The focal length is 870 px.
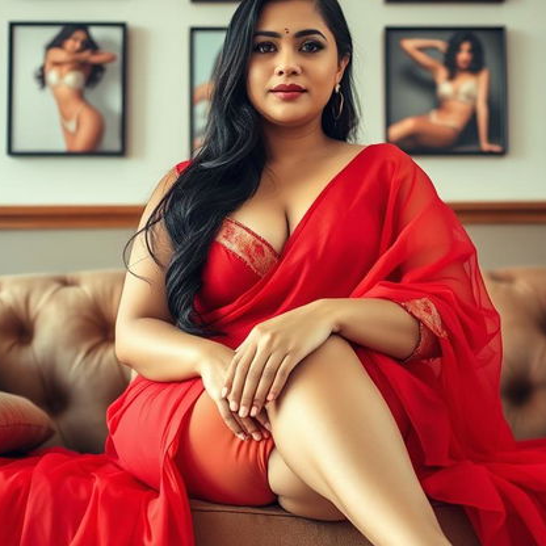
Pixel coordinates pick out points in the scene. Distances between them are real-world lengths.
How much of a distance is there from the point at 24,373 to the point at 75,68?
101 cm

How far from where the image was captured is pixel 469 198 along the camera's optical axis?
8.67ft

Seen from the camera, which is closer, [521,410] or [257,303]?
[257,303]

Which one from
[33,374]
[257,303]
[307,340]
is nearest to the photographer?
[307,340]

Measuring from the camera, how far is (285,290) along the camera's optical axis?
5.22ft

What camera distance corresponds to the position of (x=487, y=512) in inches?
52.9

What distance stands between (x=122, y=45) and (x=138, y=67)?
79 mm

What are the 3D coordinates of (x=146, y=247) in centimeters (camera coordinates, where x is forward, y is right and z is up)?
(173, -25, 5)

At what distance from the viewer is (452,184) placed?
265cm

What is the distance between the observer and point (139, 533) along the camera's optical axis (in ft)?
4.44

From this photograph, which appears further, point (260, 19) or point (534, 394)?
point (534, 394)

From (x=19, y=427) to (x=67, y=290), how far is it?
0.67 metres

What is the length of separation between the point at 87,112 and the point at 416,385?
163cm

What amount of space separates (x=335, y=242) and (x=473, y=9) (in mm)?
1428

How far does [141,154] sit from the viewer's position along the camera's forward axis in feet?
8.75

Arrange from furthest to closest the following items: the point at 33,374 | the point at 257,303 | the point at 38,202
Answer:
the point at 38,202, the point at 33,374, the point at 257,303

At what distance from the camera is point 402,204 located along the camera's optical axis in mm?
1661

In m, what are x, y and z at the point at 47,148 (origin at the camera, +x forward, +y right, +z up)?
(2.65, -0.68, 0.37)

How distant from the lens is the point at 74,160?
105 inches

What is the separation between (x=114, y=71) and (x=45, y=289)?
77 centimetres

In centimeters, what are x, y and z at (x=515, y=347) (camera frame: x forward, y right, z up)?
(221, 62, -19)

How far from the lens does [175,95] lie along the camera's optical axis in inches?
106
